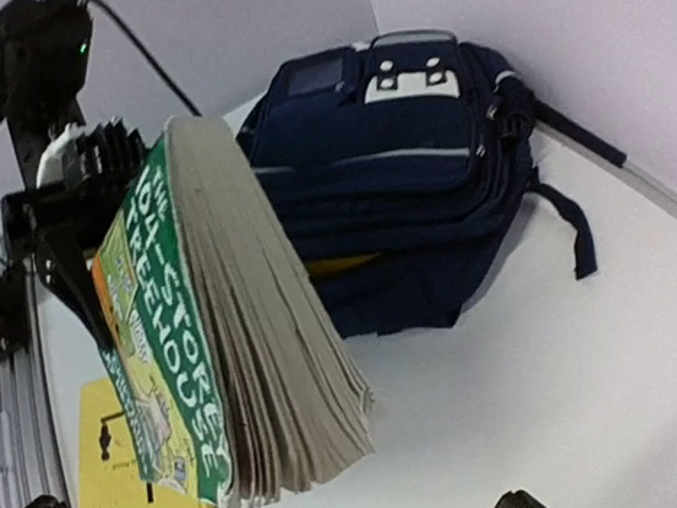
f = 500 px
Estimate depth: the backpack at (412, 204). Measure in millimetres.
447 millimeters.
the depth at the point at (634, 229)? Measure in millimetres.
472 millimeters.
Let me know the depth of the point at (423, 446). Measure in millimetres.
393 millimeters.
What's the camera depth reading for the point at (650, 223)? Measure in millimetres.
471 millimeters.
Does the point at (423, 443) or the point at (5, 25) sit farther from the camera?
The point at (423, 443).
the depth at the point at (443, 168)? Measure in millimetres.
453 millimeters.
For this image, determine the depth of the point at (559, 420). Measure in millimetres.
374 millimeters.
